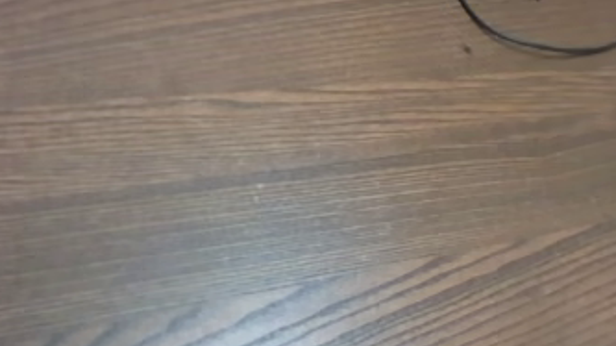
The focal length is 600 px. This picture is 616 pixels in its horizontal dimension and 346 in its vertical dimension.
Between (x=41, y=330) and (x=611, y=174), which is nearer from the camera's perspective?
(x=41, y=330)

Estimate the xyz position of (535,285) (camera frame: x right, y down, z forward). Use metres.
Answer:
(0.175, 0.086, 0.441)

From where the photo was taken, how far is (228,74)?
1.598ft

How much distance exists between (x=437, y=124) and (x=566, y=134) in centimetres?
13.0

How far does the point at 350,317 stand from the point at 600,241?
0.234 meters

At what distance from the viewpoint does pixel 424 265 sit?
0.432 metres

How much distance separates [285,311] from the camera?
1.289 feet

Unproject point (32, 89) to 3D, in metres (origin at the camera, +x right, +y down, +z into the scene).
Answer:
(-0.187, -0.056, 0.445)

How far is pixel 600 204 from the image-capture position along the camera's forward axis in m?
0.498

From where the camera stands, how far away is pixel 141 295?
38.2 centimetres

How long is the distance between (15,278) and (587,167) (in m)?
0.452

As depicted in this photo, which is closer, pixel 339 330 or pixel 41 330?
pixel 41 330

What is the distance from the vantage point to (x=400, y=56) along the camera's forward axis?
0.538m

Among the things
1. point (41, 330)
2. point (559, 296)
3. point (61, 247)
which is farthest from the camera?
point (559, 296)

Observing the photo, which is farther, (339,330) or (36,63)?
(36,63)

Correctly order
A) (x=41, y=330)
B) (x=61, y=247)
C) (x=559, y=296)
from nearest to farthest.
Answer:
1. (x=41, y=330)
2. (x=61, y=247)
3. (x=559, y=296)

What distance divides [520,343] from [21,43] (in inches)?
16.45

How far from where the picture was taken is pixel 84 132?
435 mm

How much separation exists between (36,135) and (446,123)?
309mm

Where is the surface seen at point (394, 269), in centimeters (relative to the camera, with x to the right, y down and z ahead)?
(6.3, 6.9, 42.5)

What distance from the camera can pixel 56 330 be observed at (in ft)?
1.185

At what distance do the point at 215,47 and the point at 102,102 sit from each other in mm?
100

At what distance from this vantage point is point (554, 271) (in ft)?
1.482
